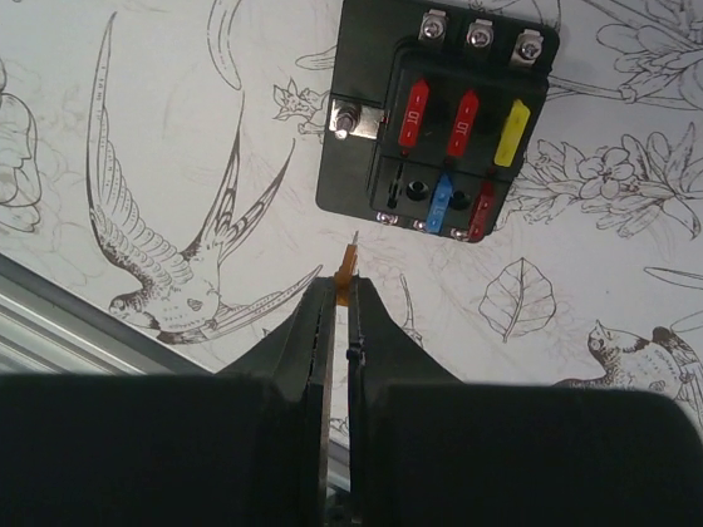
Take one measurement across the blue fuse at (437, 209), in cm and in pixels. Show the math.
True span ≈ 2.0 cm
Opposite edges: (430, 233), (447, 177)
Span in pixels = sqrt((447 - 430)^2 + (233 - 177)^2) = 59 px
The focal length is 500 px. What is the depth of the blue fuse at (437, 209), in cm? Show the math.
Distance = focal length * true span / span in pixels = 500 * 2.0 / 59 = 16.9 cm
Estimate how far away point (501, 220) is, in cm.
19.9
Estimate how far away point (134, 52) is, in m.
0.184
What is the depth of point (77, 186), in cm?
22.5
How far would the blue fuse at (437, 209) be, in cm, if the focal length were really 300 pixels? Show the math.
Distance = focal length * true span / span in pixels = 300 * 2.0 / 59 = 10.2 cm
